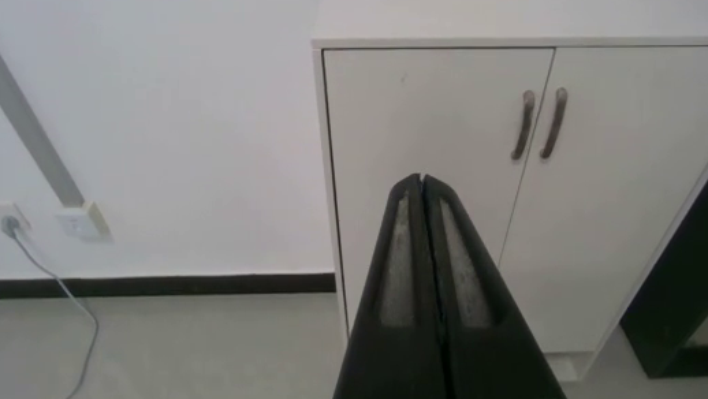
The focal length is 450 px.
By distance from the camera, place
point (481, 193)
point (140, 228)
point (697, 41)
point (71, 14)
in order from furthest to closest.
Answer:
point (140, 228), point (71, 14), point (481, 193), point (697, 41)

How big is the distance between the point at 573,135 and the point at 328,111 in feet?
0.88

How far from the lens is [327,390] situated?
34.81 inches

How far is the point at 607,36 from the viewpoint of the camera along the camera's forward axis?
405mm

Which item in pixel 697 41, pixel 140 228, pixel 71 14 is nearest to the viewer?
pixel 697 41

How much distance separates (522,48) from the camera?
0.41 m

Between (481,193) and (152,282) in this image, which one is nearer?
(481,193)

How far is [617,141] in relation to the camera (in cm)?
48.1

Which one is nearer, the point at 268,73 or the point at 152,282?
the point at 268,73

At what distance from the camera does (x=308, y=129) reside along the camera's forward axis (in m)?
0.77

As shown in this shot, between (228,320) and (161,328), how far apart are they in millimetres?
145

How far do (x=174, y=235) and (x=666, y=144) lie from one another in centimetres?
86.8

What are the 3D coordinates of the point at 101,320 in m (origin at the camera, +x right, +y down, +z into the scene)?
(-0.562, 0.271, 1.030)

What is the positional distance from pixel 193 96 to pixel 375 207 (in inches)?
15.25

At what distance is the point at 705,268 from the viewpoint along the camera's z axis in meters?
0.68

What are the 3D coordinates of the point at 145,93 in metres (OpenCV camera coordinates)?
(-0.330, -0.168, 0.737)

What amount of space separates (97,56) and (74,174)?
25.3cm

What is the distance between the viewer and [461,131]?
471mm

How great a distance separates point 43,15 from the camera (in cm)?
66.5

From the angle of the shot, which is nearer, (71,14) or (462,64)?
(462,64)

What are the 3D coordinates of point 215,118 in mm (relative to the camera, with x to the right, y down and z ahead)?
(-228, -134, 761)

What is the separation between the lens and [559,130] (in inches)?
18.63

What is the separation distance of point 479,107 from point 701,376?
33.56 inches
